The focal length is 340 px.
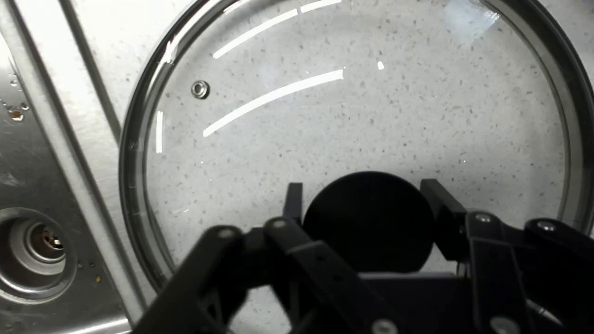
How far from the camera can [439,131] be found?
223 mm

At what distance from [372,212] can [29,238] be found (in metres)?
0.45

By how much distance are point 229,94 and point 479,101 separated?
161 millimetres

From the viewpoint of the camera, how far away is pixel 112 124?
220 mm

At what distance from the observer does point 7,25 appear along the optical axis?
208 mm

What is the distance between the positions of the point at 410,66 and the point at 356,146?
61mm

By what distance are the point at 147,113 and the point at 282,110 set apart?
81mm

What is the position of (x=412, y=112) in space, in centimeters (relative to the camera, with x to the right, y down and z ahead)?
(7.3, -3.3, 22.0)

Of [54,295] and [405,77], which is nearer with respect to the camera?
[405,77]

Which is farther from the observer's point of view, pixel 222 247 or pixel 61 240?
pixel 61 240

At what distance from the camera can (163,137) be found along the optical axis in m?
0.22

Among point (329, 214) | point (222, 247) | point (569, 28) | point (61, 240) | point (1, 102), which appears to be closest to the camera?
point (222, 247)

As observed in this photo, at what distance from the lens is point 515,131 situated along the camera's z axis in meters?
0.22

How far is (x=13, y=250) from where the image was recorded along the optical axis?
1.333ft

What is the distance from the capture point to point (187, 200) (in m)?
0.23

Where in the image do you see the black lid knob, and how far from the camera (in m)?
(369, 227), 0.146 m

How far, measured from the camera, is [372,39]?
8.26 inches

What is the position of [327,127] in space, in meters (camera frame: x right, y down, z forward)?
(0.018, -0.023, 0.221)
